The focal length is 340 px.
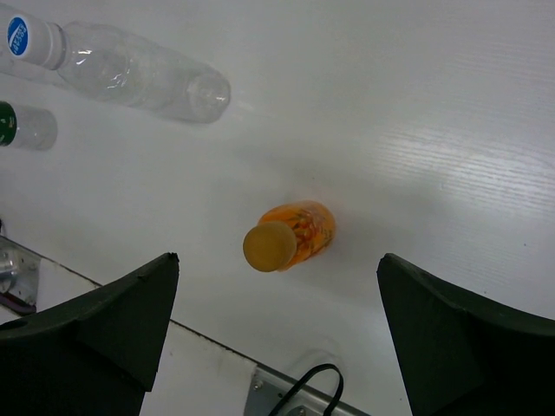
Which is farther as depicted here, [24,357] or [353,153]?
[353,153]

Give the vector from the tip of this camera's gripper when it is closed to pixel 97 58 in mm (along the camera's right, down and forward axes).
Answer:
(-142, -141, 114)

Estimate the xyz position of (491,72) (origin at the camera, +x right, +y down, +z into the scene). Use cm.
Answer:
(18.6, -12.5, 30.2)

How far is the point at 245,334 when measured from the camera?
1.401ft

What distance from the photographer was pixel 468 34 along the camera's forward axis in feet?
1.003

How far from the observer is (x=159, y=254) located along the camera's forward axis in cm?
46.9

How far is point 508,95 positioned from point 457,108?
41 mm

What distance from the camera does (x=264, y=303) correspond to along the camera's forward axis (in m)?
0.413

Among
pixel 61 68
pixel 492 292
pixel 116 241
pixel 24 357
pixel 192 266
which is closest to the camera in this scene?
pixel 24 357

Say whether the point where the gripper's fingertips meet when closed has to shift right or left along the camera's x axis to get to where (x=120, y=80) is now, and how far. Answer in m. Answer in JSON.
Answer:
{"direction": "left", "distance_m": 0.133}

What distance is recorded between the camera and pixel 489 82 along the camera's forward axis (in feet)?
0.994

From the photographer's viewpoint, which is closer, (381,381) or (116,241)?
(381,381)

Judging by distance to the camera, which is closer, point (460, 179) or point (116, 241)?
point (460, 179)

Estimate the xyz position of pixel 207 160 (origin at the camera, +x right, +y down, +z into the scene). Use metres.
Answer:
(-0.095, -0.064, 0.425)

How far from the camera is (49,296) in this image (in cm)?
56.1

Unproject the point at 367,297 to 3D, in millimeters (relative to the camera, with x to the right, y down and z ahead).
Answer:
(89, 91, 364)

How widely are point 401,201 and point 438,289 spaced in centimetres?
25.5

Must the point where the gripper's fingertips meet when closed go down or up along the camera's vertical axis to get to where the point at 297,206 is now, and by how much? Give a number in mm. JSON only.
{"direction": "up", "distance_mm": 27}

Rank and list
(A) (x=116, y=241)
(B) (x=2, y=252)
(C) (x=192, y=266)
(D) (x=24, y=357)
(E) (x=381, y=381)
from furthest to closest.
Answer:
1. (B) (x=2, y=252)
2. (A) (x=116, y=241)
3. (C) (x=192, y=266)
4. (E) (x=381, y=381)
5. (D) (x=24, y=357)

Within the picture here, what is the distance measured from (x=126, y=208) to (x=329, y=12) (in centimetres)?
36.4

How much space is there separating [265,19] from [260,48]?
0.031 meters

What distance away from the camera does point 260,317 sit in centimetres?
41.6

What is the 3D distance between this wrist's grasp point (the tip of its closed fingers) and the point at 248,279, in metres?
0.279

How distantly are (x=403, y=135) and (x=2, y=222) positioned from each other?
26.76 inches

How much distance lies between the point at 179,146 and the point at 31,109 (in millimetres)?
270

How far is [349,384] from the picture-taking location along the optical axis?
38.1 cm

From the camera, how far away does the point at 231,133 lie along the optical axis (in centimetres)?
40.8
